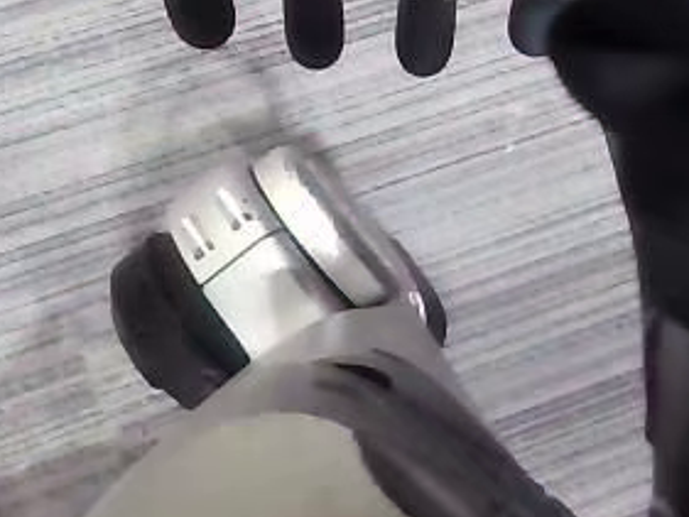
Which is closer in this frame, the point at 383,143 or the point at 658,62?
the point at 658,62

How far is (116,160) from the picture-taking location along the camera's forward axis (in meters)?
0.555

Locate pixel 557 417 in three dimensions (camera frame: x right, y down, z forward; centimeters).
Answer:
(17.6, 13.0, 60.3)

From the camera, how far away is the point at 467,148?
0.573 metres

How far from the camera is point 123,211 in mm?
560

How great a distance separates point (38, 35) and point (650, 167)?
1.823ft

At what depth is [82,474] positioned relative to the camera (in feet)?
1.918

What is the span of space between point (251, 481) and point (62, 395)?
1.582ft

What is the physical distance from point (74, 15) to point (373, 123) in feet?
0.741

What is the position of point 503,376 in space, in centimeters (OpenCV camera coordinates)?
(13.0, 9.4, 59.6)

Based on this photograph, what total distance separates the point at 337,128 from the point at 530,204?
0.165 metres

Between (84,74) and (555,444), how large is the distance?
462 millimetres

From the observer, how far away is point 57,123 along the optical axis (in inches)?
21.60

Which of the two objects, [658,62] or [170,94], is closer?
[658,62]

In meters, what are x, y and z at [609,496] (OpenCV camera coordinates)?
(0.221, 0.197, 0.612)

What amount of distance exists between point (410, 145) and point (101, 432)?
1.047 ft

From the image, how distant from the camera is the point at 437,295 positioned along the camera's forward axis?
58.2cm

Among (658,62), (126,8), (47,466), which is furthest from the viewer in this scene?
(47,466)

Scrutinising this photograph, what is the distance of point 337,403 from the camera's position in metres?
0.159

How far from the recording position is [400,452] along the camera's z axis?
0.443 ft

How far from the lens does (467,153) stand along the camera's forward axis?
1.882 ft

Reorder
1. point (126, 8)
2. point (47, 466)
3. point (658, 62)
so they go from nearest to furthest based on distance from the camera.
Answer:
point (658, 62) → point (126, 8) → point (47, 466)
